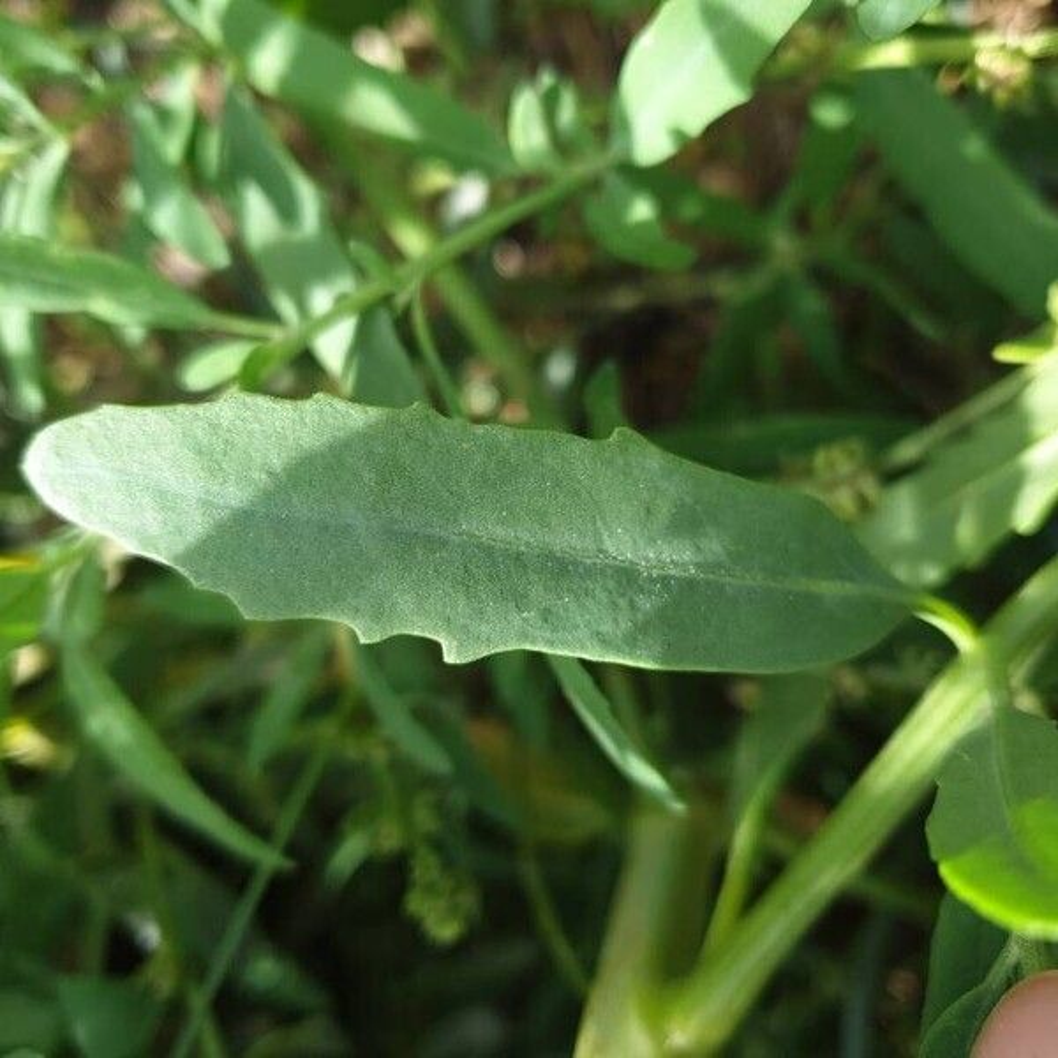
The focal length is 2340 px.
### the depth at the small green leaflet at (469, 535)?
Approx. 127mm.

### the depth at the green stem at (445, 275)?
Approx. 173mm.

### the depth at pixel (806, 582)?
Approx. 136mm.

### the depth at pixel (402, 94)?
Approx. 152mm.

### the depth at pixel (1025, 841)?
Approx. 122mm.

